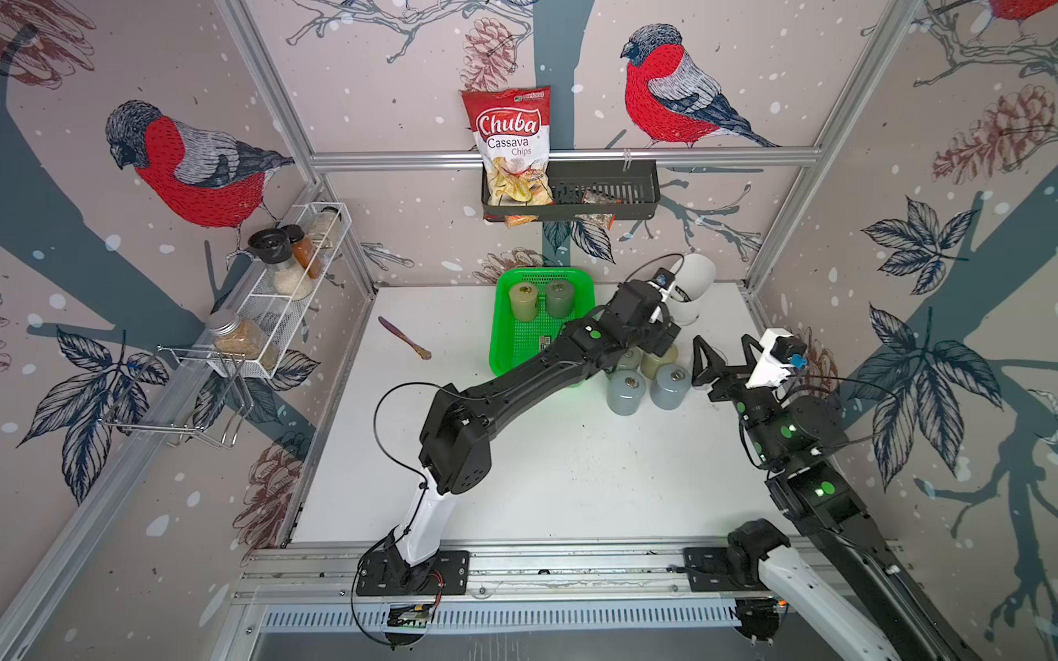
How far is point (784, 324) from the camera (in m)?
1.125
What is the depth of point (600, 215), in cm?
91.0
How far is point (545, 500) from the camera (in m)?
0.833
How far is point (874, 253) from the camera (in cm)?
81.1
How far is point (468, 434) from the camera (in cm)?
47.7
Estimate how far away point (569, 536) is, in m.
0.793
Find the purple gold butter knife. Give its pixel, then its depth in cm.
(425, 354), 106.9 cm
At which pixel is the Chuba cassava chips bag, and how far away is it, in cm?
(514, 156), 85.2 cm
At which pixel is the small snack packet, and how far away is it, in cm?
(593, 198), 92.5 cm
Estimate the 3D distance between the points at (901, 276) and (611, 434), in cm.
64.6
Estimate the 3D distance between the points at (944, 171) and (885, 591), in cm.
66.3
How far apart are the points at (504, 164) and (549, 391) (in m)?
0.533
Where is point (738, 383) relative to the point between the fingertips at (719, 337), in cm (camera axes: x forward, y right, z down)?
-9.0, -1.2, 6.2
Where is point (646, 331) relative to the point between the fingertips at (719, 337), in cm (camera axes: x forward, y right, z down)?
4.3, -11.0, -1.0
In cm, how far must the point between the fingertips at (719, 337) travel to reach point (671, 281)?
12.3
